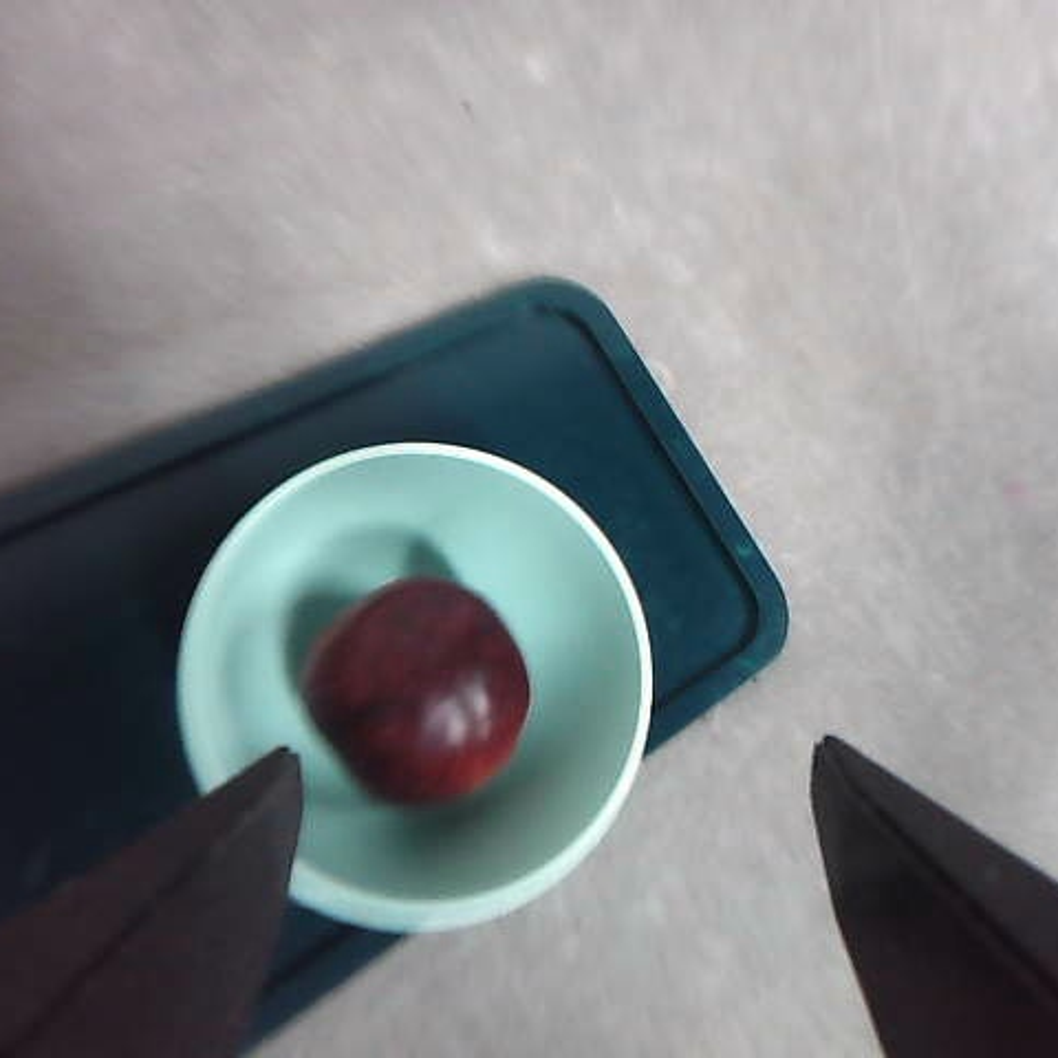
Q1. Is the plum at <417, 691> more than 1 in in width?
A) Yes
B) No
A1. A

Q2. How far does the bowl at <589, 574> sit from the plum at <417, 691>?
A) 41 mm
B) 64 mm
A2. B

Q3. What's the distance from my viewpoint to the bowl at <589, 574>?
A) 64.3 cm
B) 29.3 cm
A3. B

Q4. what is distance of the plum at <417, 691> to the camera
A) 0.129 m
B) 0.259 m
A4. B

